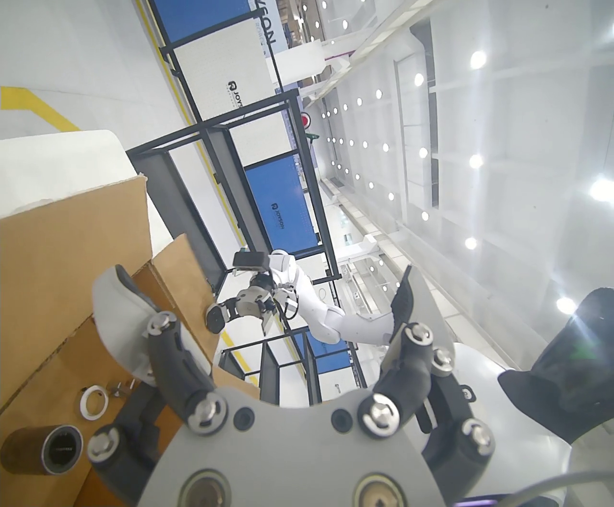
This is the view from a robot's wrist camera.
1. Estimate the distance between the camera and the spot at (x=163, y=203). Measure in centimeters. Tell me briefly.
The spot at (x=163, y=203) sits about 105 cm away.
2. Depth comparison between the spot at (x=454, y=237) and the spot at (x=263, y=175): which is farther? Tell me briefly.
The spot at (x=454, y=237).
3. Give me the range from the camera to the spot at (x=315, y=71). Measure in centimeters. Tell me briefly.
It's 377 cm away.
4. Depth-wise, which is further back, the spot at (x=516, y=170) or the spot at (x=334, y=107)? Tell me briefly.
The spot at (x=334, y=107), it's more distant.
